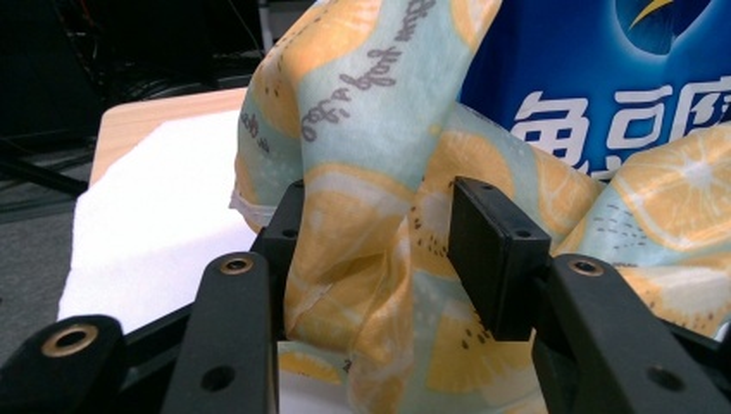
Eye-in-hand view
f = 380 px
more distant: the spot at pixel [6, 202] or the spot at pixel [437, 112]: the spot at pixel [6, 202]
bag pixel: [361, 104]
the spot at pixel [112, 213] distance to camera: 29.8cm
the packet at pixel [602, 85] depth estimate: 13.2cm
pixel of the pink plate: not in the image
